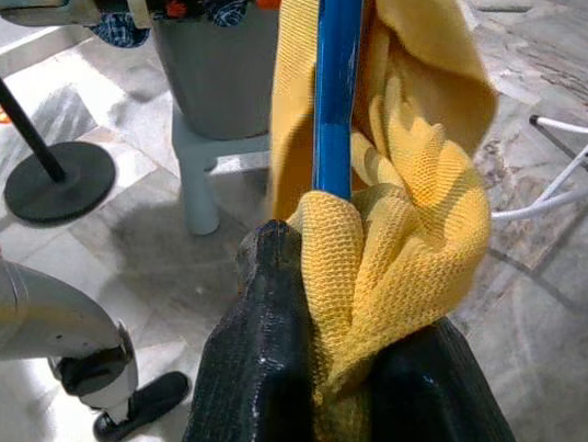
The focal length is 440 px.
The spot at <564, 51> lies at roughly 57.8 inches from the camera.
Of the spot at <174, 200> and the spot at <70, 340>, the lower depth value goes to the spot at <70, 340>.
The camera is separated from the spot at <485, 294> by 38.1 inches.
Between the spot at <131, 158> and the spot at <348, 262>, the greater distance from the camera belongs to the spot at <131, 158>.
